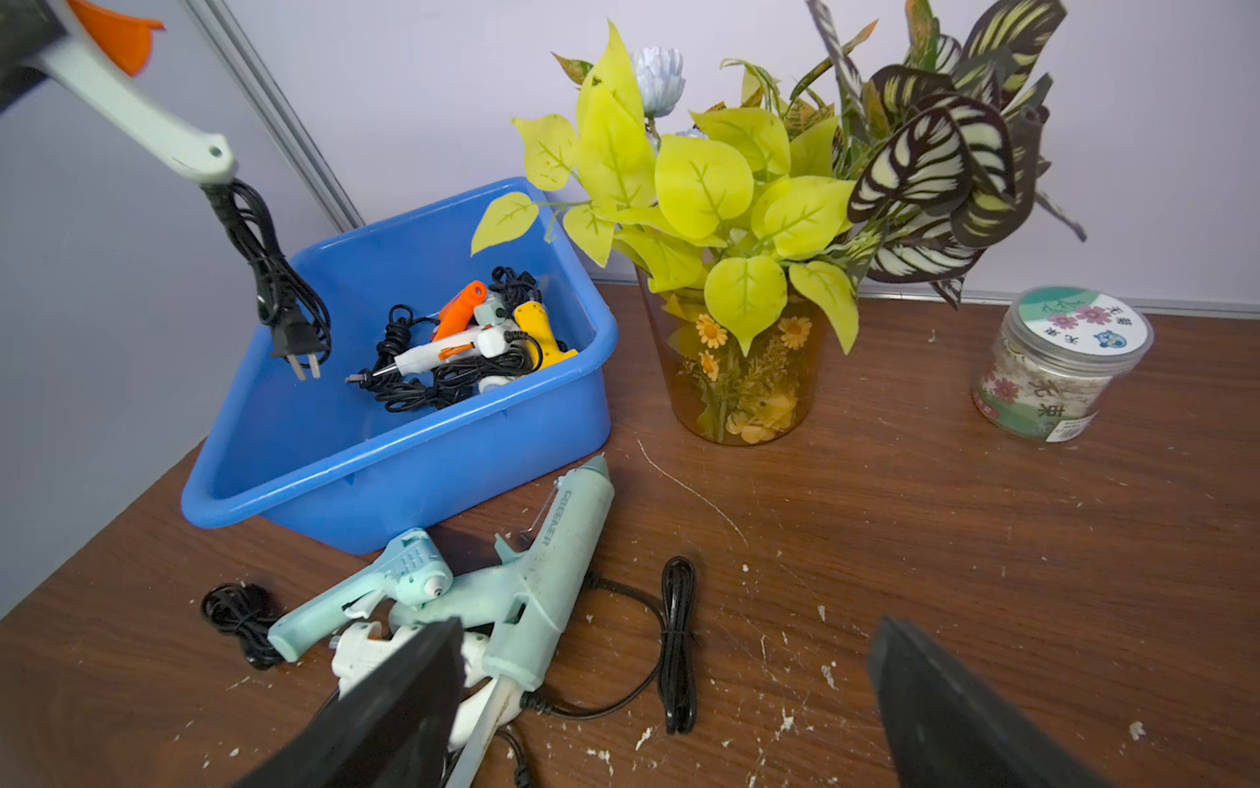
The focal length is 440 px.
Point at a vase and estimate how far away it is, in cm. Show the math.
Pixel: (741, 400)
Edge pixels: (657, 354), (815, 373)
Size in pixels = sqrt((815 - 657)^2 + (373 - 354)^2) = 159 px
Actual size: about 13.3 cm
Depth = focal length * actual size / size in pixels = 440 * 13.3 / 159 = 36.8 cm
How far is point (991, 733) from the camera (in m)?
0.064
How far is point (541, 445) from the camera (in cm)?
38.1
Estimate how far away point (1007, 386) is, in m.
0.359
